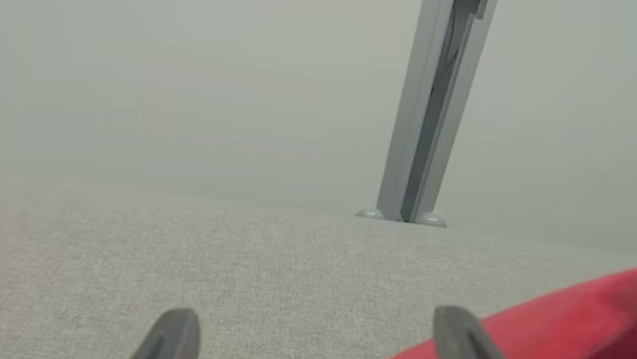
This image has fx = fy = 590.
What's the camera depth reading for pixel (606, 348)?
13.9 cm
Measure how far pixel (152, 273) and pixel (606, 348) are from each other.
22.7 cm
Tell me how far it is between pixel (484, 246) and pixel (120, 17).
44.4 cm
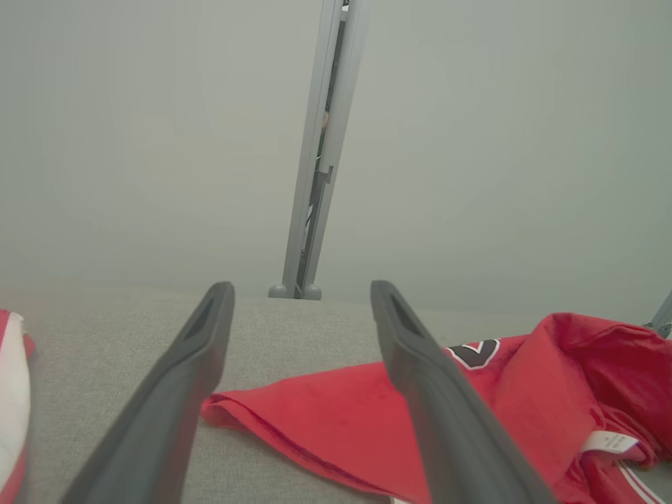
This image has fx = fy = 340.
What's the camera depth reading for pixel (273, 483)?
20.4 cm
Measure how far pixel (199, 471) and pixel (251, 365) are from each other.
10.7 cm
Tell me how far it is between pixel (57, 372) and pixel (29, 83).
51.1 cm
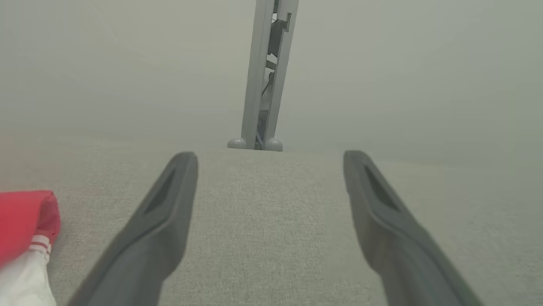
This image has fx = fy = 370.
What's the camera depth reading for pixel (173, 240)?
8.4 cm
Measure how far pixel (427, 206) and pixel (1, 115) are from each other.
76.1 cm
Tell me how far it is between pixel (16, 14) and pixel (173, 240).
71.5 cm
